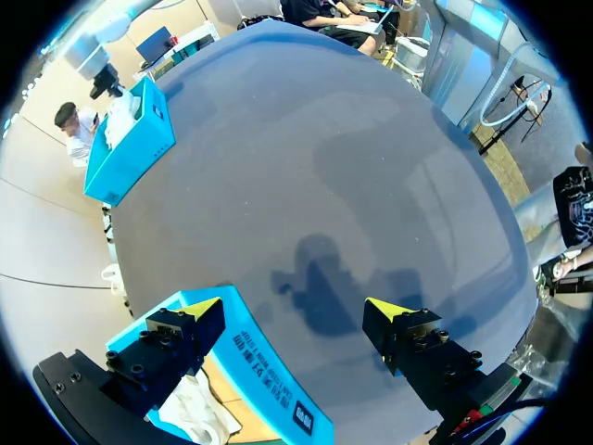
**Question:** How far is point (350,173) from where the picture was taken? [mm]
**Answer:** Approximately 338 mm.

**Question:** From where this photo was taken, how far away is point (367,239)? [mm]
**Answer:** Close to 311 mm.

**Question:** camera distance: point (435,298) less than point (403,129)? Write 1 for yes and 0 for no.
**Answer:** 1

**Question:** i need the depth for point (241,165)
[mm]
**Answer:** Depth: 376 mm.

